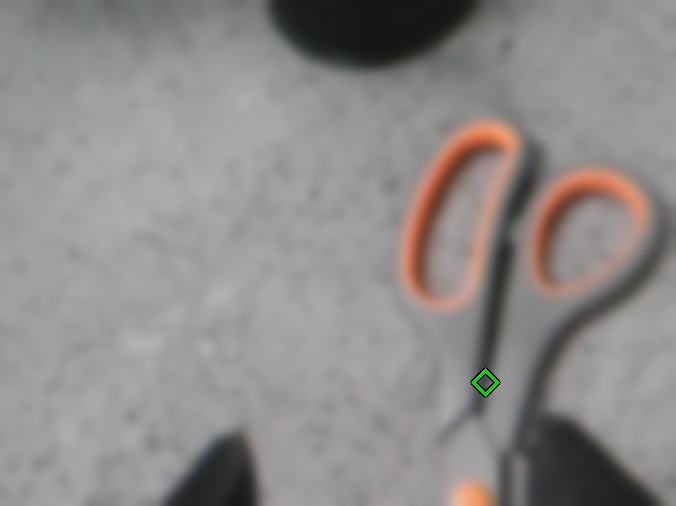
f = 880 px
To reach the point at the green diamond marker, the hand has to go right.
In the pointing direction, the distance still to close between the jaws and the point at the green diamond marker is 122mm.
